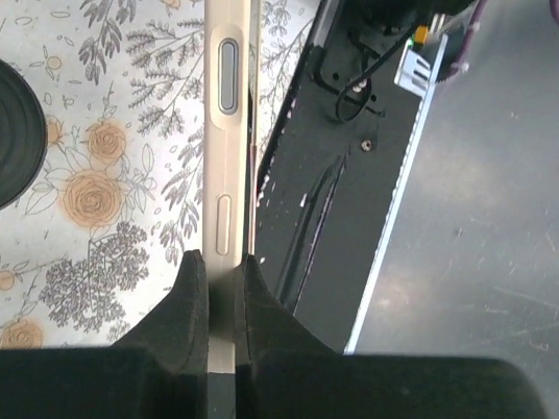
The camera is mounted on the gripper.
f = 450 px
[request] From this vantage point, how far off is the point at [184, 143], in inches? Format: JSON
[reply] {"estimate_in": 13.0}
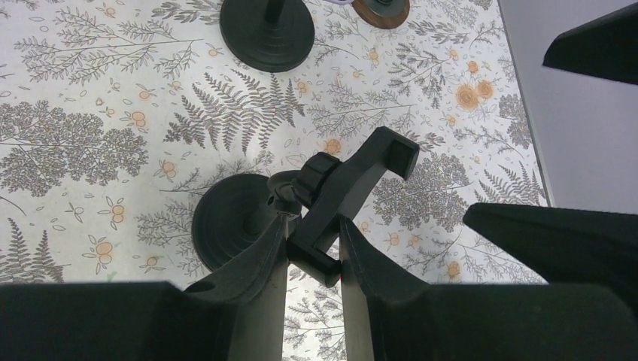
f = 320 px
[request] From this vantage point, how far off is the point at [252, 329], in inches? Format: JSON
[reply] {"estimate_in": 2.4}
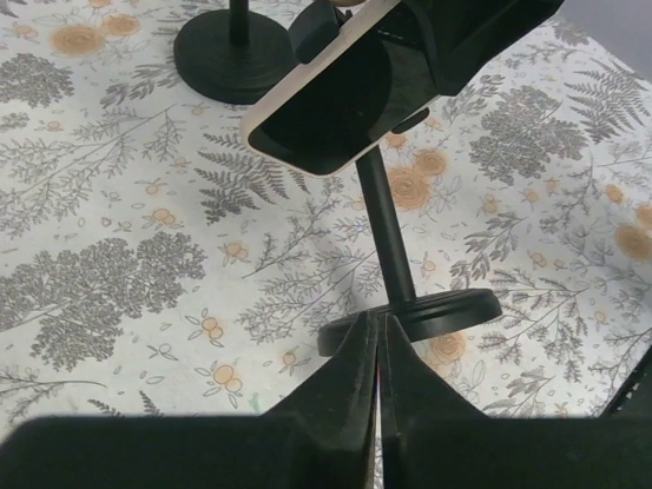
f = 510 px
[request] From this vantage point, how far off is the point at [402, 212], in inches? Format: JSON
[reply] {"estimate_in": 16.5}
